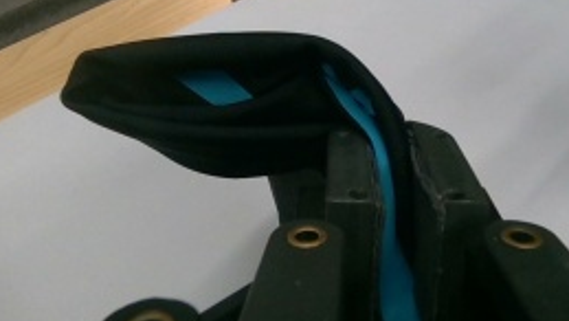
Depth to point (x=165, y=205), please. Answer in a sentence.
Point (x=165, y=205) sits about 34 cm away.
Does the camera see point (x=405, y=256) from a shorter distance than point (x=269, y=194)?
Yes.
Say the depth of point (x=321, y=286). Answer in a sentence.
The camera is 6 cm from point (x=321, y=286).
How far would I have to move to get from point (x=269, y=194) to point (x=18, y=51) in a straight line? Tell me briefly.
Roughly 27 cm in a straight line.
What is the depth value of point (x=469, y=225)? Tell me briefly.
7 cm.
